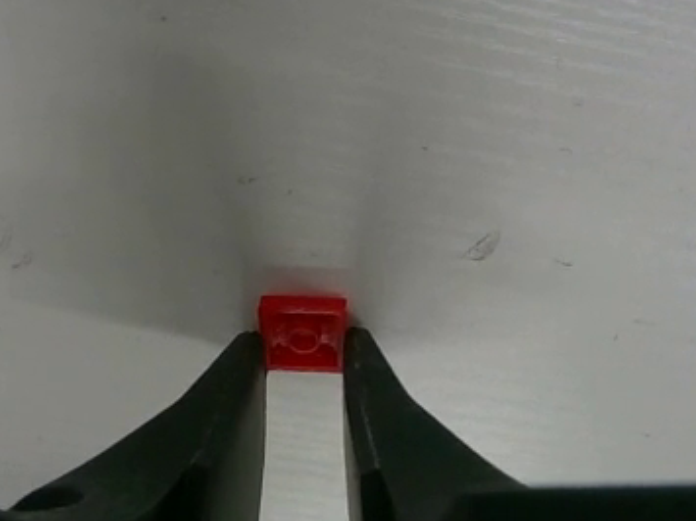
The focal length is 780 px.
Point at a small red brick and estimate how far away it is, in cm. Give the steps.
Position in the image: (302, 331)
Endpoints: (259, 333), (344, 333)
Span in the image = 344 - 259 = 85 px
Physical span ≈ 1.6 cm
Distance = focal length × physical span / span in the image = 780 × 1.6 / 85 = 14.7 cm
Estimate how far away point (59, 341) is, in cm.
15.5
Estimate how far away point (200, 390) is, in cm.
10.9
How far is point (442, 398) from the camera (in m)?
0.158
